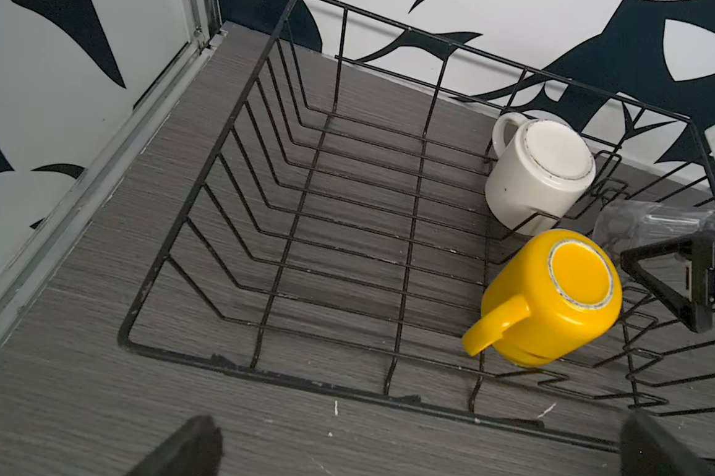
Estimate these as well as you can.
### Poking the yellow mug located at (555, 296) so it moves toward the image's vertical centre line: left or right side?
right

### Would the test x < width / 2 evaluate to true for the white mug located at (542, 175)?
no

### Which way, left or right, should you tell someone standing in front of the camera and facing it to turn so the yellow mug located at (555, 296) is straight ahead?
left

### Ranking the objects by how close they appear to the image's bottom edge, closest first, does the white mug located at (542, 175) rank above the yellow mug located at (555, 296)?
no

